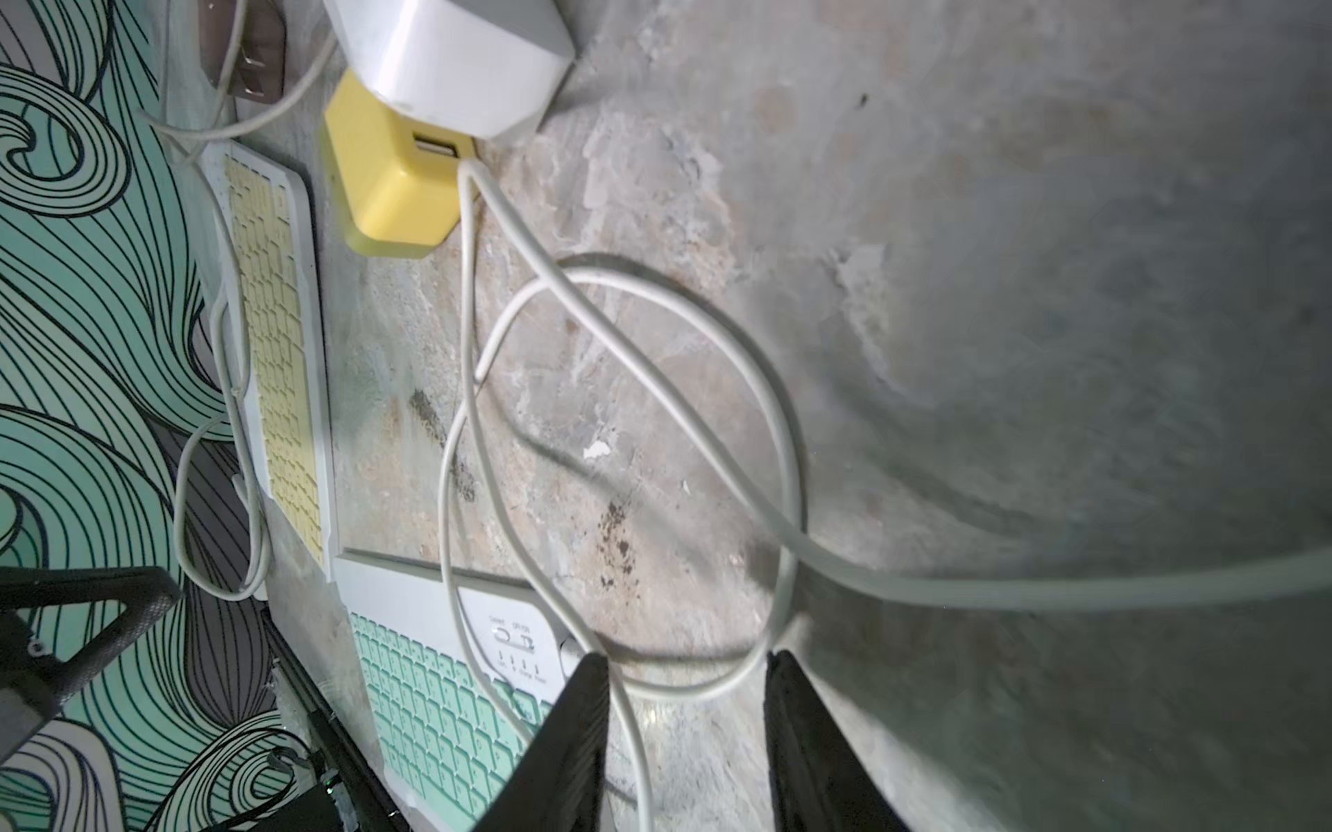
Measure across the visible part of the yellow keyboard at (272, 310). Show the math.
True size ≈ 23.0 cm
Endpoints: (254, 169), (301, 537)
Apparent size = √((301 - 254)² + (537 - 169)²) = 371 px
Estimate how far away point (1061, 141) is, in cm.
6.3
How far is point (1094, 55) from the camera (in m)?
0.06
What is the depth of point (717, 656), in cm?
11.8
